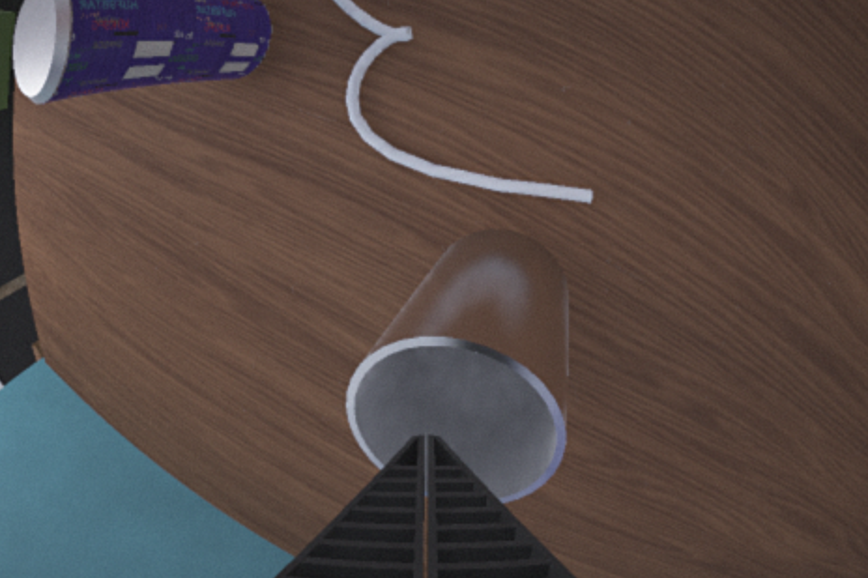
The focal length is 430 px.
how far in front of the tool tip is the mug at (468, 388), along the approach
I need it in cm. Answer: 9.3
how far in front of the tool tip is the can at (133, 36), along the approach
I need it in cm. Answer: 3.1
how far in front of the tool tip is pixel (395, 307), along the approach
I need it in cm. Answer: 14.2
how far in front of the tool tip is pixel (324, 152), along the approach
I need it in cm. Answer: 13.1
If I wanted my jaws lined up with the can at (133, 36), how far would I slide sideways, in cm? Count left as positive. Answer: +11.4
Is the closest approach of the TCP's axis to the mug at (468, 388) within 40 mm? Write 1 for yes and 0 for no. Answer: 1
